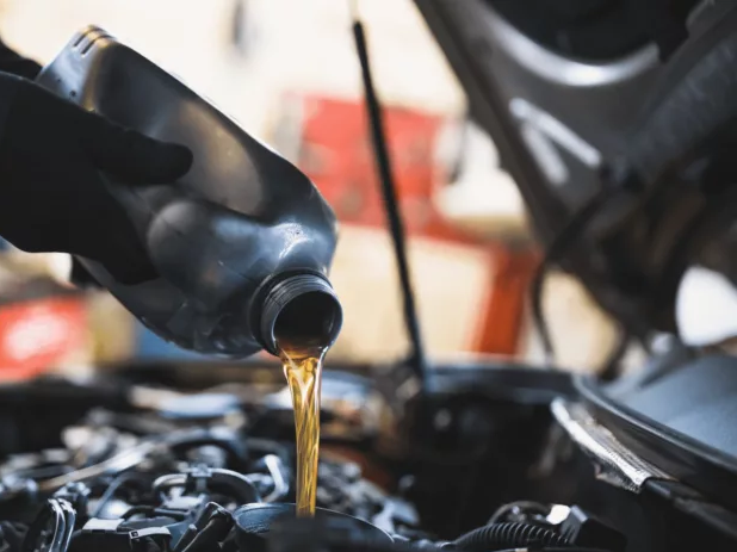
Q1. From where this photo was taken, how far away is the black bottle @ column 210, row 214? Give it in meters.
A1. 0.690 m

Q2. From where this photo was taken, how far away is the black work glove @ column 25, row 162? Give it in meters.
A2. 0.663 m

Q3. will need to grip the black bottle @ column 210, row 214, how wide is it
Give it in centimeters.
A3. 13.3 cm

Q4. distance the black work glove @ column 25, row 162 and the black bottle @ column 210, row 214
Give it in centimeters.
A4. 11.1 cm

